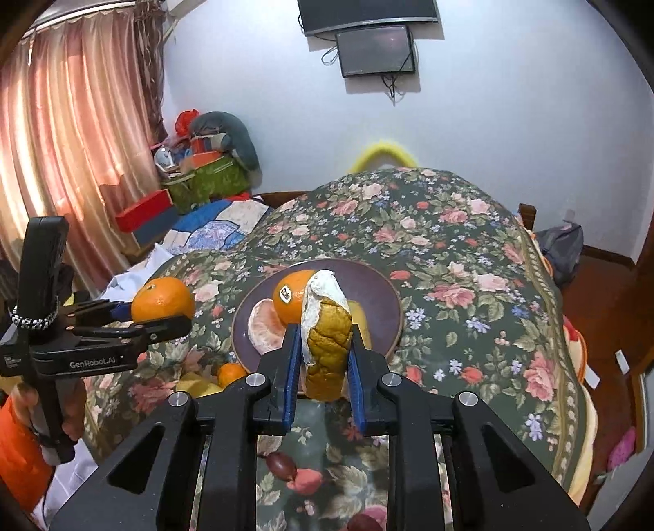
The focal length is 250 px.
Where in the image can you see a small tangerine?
(231, 374)

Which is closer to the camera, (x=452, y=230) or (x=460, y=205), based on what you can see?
(x=452, y=230)

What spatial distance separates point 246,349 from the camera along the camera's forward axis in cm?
25.8

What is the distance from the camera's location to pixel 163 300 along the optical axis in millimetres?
175

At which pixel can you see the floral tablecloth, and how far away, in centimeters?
(469, 286), 29.9 centimeters

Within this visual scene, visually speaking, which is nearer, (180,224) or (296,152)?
(180,224)

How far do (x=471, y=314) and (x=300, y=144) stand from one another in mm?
1514

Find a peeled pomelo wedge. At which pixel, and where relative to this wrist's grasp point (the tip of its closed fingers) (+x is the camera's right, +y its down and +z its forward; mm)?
[263, 326], offset (-61, 24, 134)

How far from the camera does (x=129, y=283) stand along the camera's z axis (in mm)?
648

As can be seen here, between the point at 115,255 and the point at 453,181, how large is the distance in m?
1.831

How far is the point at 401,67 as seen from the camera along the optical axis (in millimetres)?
898

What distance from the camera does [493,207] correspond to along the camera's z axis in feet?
1.531

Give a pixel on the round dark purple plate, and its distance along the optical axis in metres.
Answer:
[384,294], 0.283 metres

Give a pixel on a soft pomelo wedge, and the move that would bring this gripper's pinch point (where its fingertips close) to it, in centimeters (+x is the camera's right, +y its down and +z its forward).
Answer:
(327, 339), offset (0.2, -1.0, -3.5)

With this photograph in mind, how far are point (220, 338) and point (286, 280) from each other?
11.2 centimetres

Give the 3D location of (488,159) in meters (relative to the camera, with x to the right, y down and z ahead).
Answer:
(0.928, -0.610, 1.064)

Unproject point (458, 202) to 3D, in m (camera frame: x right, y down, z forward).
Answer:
(0.318, -0.157, 0.504)

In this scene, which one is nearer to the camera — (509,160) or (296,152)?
(509,160)

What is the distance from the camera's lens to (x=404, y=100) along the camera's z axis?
3.507 feet

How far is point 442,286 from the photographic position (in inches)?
12.19

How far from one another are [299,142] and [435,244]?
1.341 m

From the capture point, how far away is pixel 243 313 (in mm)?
300
